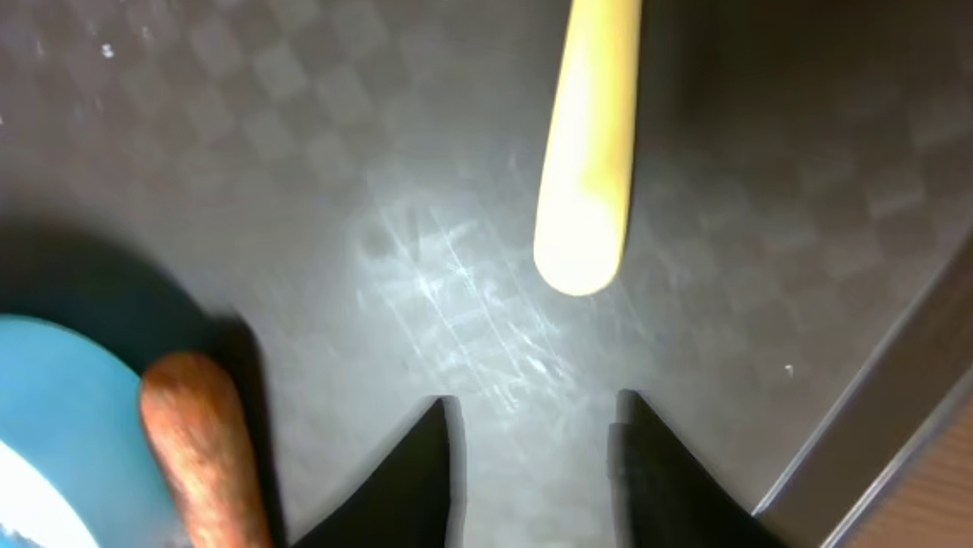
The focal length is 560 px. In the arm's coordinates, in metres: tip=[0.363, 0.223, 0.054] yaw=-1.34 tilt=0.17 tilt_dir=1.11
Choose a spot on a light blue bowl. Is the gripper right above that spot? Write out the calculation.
Light blue bowl: pixel (60, 390)
Going straight down, the gripper lands at: (556, 291)
Gap right in the picture ≈ -0.142 m
Gap up in the picture ≈ -0.030 m
Picture right, in the arm's axes = (cos(yaw), sin(yaw)) = (cos(-1.34), sin(-1.34)) = (0.229, -0.973)
Picture up, in the arm's axes = (-sin(yaw), cos(yaw)) = (0.973, 0.229)
Move = gap right × picture right + gap up × picture up = -0.142 × (0.229, -0.973) + (-0.030) × (0.973, 0.229) = (-0.062, 0.131) m
Goal = tip + move = (0.363, 0.223) + (-0.062, 0.131) = (0.301, 0.354) m
Distance to move = √((-0.062)² + 0.131²) = 0.145 m
Lined up (within 0.02 m)? 0.145 ≥ 0.02, so no
